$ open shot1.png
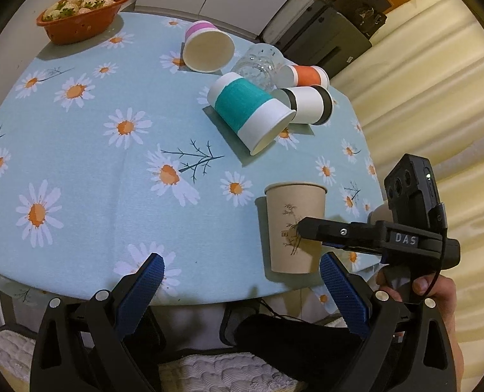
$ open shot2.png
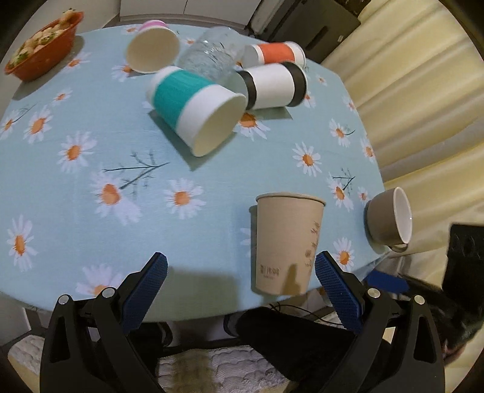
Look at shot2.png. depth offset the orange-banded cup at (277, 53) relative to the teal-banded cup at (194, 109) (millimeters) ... 83
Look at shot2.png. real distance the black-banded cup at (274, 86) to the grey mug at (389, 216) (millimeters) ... 252
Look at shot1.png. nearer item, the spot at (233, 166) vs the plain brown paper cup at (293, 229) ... plain brown paper cup at (293, 229)
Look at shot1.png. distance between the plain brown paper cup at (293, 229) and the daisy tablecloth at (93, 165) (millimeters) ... 206
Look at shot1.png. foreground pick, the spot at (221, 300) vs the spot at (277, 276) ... spot at (221, 300)
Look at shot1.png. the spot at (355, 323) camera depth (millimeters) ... 63
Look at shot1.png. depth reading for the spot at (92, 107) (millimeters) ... 162
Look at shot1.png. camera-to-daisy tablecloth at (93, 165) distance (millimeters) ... 151
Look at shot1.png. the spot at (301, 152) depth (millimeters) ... 300
